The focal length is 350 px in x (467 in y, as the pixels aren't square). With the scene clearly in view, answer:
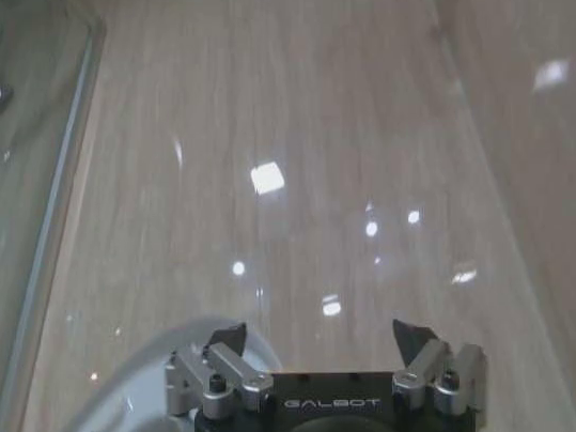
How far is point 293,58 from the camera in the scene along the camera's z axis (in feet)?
2.87

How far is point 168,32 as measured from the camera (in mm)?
1139

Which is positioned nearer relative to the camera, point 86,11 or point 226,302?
point 226,302

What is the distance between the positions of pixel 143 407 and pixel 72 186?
72.3 cm

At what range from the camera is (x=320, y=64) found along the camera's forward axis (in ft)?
2.73

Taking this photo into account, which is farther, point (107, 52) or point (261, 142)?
point (107, 52)

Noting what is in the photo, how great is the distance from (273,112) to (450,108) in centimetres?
38.5

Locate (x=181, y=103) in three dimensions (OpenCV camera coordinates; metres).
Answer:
(-0.284, -0.225, 0.953)

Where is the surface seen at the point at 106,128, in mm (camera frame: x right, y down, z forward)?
(-519, -186, 1029)

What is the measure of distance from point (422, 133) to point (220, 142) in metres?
0.46

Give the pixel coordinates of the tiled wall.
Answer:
(316, 149)

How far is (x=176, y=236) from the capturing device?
77.5 centimetres

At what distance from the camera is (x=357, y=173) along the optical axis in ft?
2.25

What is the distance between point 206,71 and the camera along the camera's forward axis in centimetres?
97.3

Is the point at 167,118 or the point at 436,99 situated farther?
the point at 167,118

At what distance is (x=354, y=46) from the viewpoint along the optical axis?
2.689 ft

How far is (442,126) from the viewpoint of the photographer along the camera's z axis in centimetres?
66.6

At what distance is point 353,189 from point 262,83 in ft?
1.12
